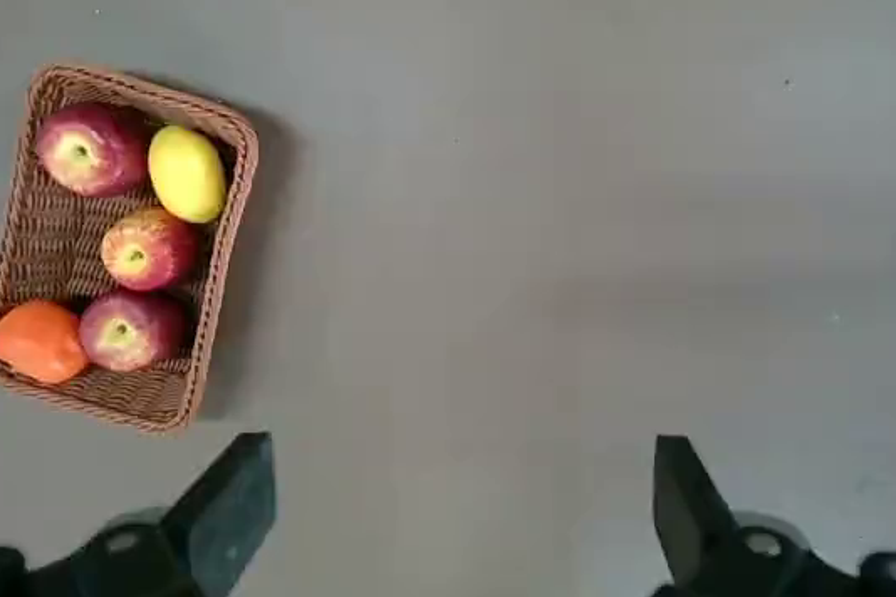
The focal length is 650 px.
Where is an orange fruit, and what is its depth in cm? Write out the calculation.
Location: (37, 341)
Edge pixels: (27, 376), (62, 306)
Size in pixels = √((62 − 27)² + (376 − 306)²) = 78 px
Real size ≈ 6.7 cm
Distance = focal length × real size ÷ size in pixels = 650 × 6.7 ÷ 78 = 55.8 cm
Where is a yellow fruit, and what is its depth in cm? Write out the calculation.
Location: (188, 173)
Edge pixels: (187, 129), (187, 222)
Size in pixels = 222 − 129 = 93 px
Real size ≈ 7.9 cm
Distance = focal length × real size ÷ size in pixels = 650 × 7.9 ÷ 93 = 55.2 cm
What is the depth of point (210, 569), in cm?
11.1
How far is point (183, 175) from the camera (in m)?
0.548
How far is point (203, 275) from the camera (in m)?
0.610
